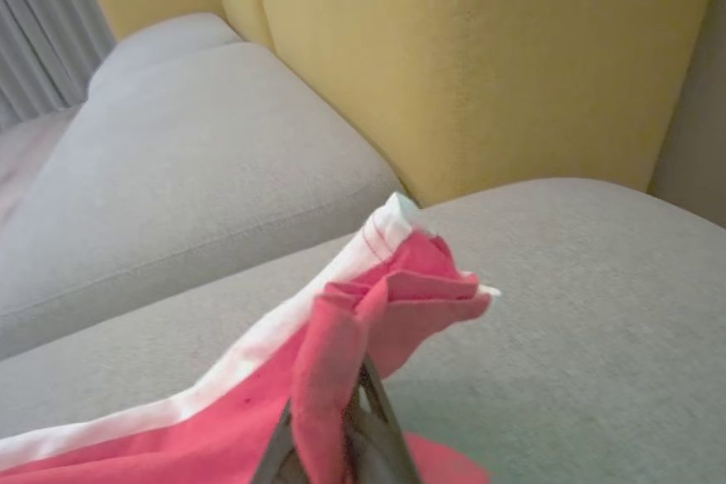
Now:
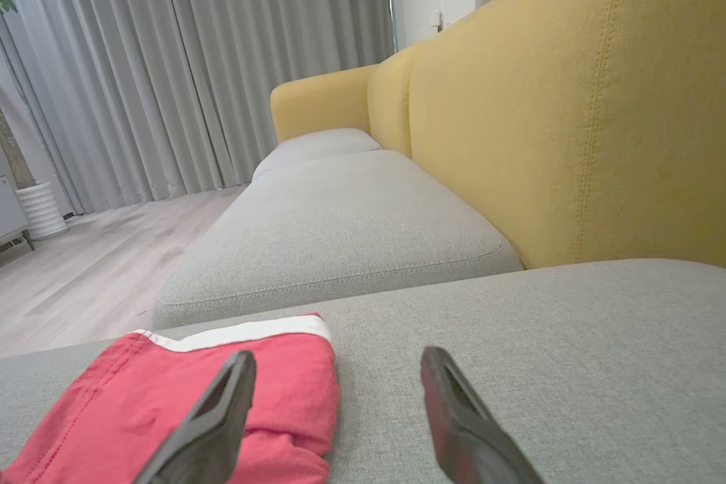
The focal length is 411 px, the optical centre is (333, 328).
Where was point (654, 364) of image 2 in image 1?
[555, 366]
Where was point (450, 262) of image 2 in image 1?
[322, 206]
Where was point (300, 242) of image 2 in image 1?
[135, 203]
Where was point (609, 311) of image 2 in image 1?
[500, 283]
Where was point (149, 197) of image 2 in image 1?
out of view
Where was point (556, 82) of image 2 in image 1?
out of view
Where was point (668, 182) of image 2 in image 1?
[553, 79]
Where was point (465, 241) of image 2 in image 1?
[337, 174]
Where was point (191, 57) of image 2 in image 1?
out of view
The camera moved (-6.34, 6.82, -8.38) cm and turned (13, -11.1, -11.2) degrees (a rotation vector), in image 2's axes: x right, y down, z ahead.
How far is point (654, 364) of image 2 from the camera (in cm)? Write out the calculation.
In image 1: (555, 366)
Lens distortion: small
Corrected for the turn = (555, 366) rotated by (-13, 11.1, 11.2) degrees = (667, 538)
Parallax in y = 538 - 364 = 174 px
Pixels from centre = 538 - 328 = 210 px
Depth = (focal length · move down - pixels from centre · move ahead) / parallax = (411 · 6.82 - 210 · (-8.38)) / 174 = (2803.02 - (-1759.8)) / 174 = 4562.82 / 174 = 26.2 cm
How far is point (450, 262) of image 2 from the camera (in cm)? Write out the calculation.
In image 1: (322, 206)
Lens distortion: small
Corrected for the turn = (322, 206) rotated by (-13, 11.1, 11.2) degrees = (416, 309)
Parallax in y = 309 - 262 = 47 px
Pixels from centre = 309 - 328 = -19 px
Depth = (focal length · move down - pixels from centre · move ahead) / parallax = (411 · 6.82 - (-19) · (-8.38)) / 47 = (2803.02 - 159.22) / 47 = 2643.8 / 47 = 56.3 cm
